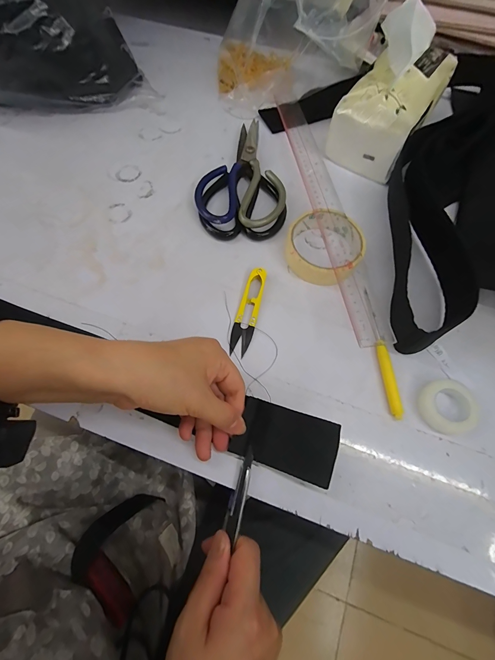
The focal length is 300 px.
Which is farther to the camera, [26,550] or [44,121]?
[44,121]

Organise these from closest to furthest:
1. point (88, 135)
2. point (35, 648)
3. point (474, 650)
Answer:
point (35, 648)
point (88, 135)
point (474, 650)

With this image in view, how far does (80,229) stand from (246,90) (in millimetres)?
323

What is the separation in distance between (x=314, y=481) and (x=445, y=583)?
1.05 metres

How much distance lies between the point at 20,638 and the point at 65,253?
34.1 centimetres

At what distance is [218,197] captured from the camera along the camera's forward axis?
0.39m

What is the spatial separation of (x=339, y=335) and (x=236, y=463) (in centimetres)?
16.1

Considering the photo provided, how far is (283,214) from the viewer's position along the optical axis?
0.37 m

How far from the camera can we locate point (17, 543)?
0.34m

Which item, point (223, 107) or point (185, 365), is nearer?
point (185, 365)

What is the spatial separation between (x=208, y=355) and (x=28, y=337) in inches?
4.81

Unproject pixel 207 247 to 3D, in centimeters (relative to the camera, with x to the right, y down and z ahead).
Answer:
(-4.8, -9.9, 35.7)

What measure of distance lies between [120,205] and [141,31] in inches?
15.85

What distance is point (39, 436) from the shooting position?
41.5cm

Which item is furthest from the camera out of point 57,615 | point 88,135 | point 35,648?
point 88,135

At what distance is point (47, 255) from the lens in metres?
0.35

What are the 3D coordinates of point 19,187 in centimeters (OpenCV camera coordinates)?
(-30.2, -18.9, 39.4)

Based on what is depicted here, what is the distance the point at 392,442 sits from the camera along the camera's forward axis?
0.28 metres

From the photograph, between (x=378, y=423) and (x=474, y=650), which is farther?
(x=474, y=650)

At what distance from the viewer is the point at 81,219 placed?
0.36 m

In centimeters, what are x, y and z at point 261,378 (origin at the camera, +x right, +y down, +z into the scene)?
(1.4, 4.8, 29.4)

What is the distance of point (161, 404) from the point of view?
20.8 cm

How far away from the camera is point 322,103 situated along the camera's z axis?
44.0cm
